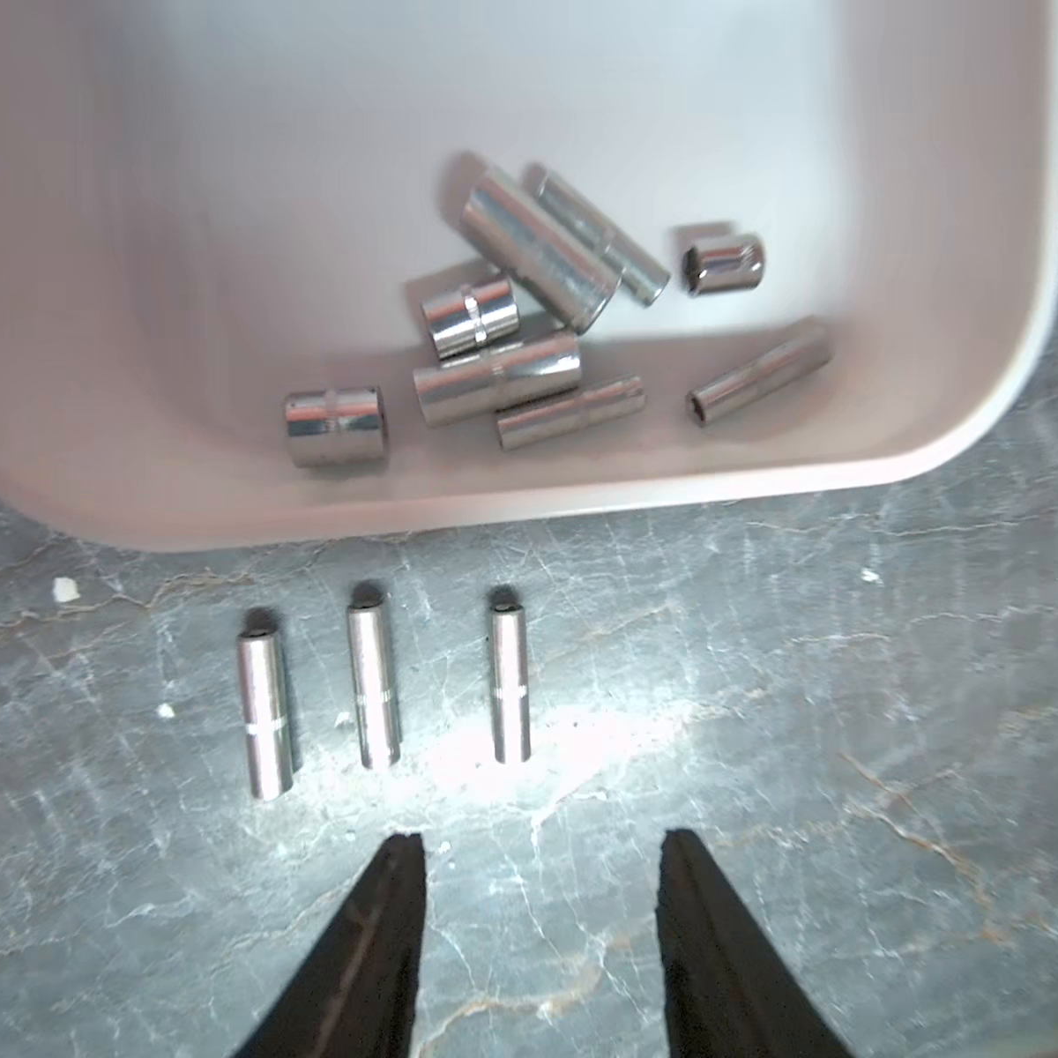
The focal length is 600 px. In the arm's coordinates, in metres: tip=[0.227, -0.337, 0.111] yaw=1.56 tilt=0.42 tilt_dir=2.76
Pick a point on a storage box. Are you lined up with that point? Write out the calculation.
Storage box: at (20, 275)
Where the gripper would land: (492, 672)
Error right in the picture: about -0.103 m
Error up in the picture: about 0.099 m
Picture right, in the arm's axes = (cos(yaw), sin(yaw)) = (cos(1.56), sin(1.56)) = (0.011, 1.000)
Picture up, in the arm's axes = (-sin(yaw), cos(yaw)) = (-1.000, 0.011)
Move = error right * picture right + error up * picture up = -0.103 * (0.011, 1.000) + 0.099 * (-1.000, 0.011) = (-0.100, -0.102) m
Goal = tip + move = (0.227, -0.337) + (-0.100, -0.102) = (0.127, -0.439) m
Distance to move = sqrt((-0.100)^2 + (-0.102)^2) = 0.143 m
Lined up (within 0.02 m)? 0.143 >= 0.02, so no
